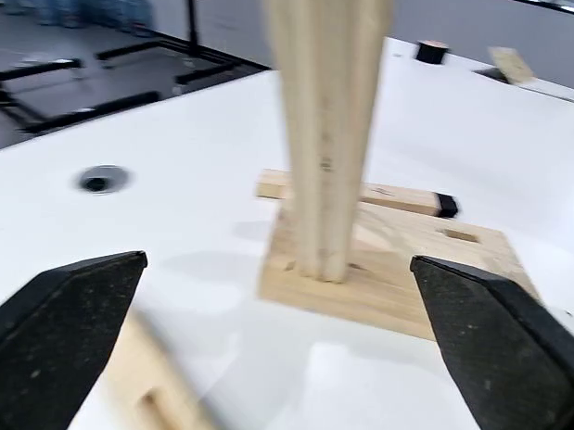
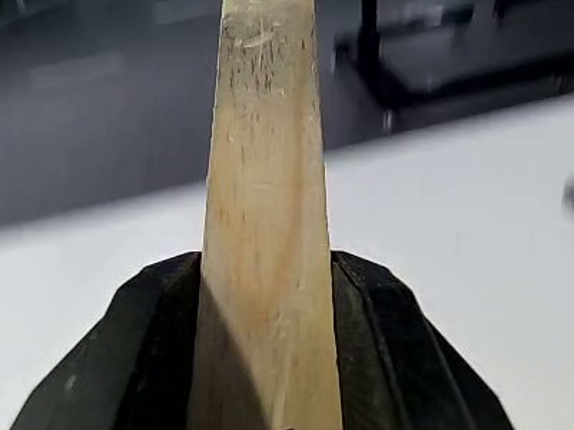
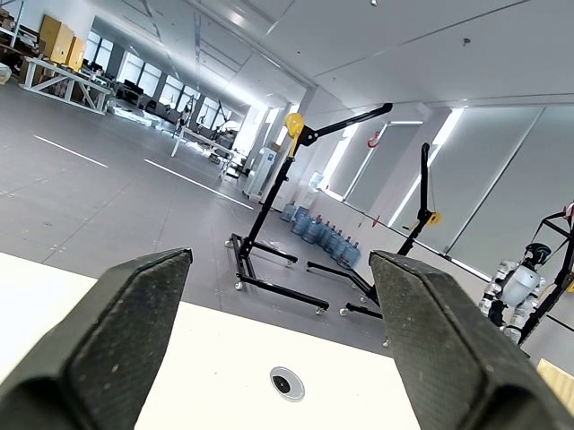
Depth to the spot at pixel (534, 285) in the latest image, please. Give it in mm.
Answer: Approx. 1764 mm
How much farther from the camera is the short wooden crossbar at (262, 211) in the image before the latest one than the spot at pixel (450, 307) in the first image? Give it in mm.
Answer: 21 mm
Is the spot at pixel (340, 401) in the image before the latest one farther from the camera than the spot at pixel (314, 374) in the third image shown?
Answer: Nope
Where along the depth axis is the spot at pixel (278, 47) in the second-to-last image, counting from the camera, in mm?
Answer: Approx. 127 mm
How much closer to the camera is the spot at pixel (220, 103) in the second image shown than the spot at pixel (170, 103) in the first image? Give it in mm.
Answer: 380 mm
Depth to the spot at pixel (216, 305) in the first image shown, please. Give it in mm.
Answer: Approx. 218 mm
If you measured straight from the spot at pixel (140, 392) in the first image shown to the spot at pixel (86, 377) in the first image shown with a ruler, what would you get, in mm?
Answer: Approx. 109 mm
